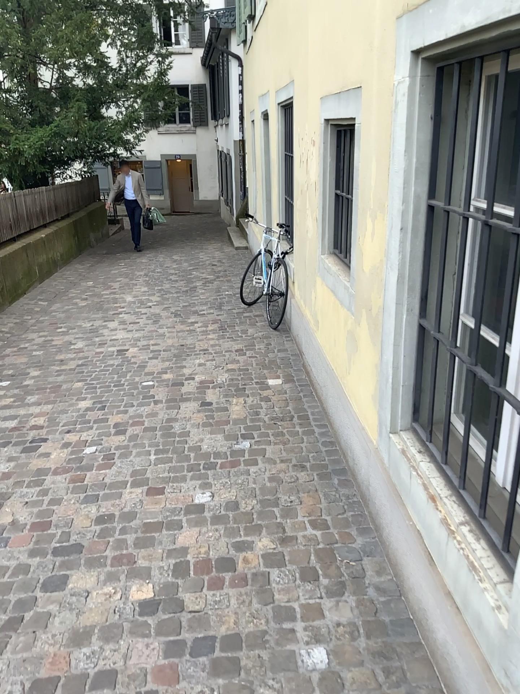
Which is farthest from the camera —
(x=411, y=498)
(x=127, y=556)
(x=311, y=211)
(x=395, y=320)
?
(x=311, y=211)

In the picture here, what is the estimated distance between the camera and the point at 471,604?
1.52m

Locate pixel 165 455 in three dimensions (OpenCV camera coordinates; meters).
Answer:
(-0.52, 0.64, 3.19)

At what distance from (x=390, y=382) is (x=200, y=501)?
3.70 feet

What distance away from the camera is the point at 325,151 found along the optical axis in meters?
3.38

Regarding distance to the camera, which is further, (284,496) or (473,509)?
(284,496)

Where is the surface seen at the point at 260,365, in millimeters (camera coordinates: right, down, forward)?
(9, 206, 4473)

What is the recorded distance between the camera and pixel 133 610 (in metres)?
2.08

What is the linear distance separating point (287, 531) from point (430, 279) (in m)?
1.23

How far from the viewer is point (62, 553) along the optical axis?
243 cm

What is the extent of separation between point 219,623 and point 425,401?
1095 mm

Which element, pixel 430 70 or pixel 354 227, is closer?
pixel 430 70

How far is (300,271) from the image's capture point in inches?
171

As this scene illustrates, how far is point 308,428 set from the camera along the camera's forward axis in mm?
3441

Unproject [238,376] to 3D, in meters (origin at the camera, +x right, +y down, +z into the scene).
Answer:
(-0.15, 0.28, 4.27)

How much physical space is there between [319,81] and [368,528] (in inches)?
97.4

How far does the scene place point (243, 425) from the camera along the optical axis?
11.5ft

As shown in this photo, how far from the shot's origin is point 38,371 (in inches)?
187

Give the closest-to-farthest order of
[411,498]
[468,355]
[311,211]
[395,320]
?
1. [468,355]
2. [411,498]
3. [395,320]
4. [311,211]

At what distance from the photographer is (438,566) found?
173 centimetres

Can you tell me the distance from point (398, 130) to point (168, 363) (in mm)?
3075

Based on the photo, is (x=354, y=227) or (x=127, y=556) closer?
(x=127, y=556)

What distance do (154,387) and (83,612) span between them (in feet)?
7.16
